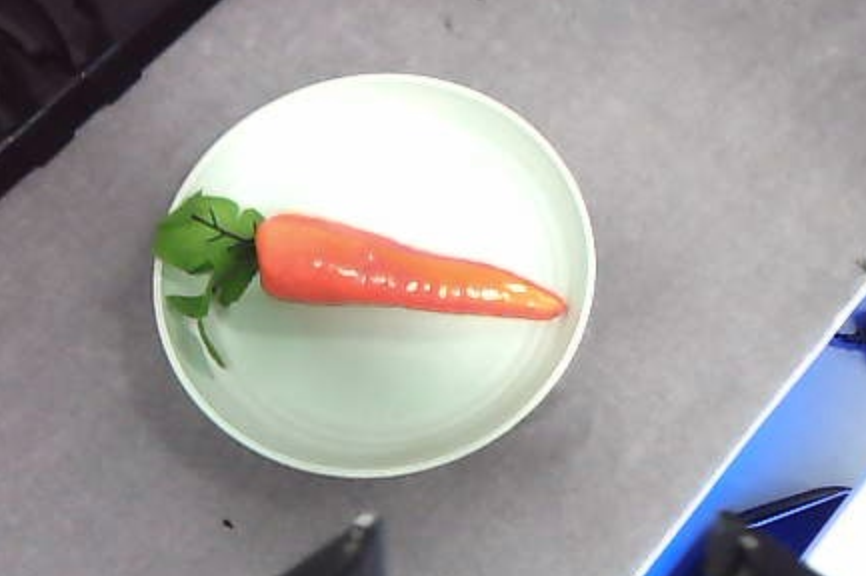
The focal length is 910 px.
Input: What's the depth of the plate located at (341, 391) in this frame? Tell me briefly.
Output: It's roughly 41.6 centimeters from the lens.
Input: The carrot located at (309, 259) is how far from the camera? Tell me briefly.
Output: The depth is 40.2 centimeters.
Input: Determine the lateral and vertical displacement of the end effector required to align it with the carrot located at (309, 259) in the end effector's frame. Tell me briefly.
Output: Move 10.6 centimeters left and 2.7 centimeters down.
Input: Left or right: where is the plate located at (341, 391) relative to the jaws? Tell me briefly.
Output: Easy: left.
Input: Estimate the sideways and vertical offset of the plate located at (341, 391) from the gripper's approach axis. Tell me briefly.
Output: Go 9.5 centimeters left and 8.7 centimeters down.
